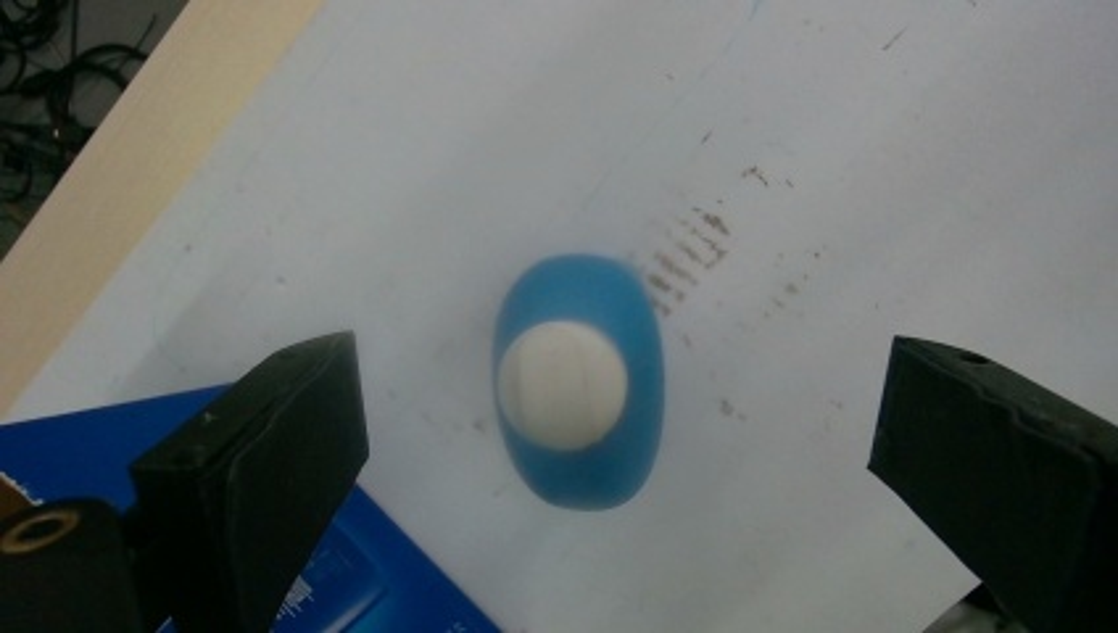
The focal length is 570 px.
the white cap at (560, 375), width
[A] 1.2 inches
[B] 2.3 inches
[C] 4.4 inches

[A] 1.2 inches

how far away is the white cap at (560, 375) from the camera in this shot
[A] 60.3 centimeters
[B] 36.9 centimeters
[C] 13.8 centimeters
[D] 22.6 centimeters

[C] 13.8 centimeters

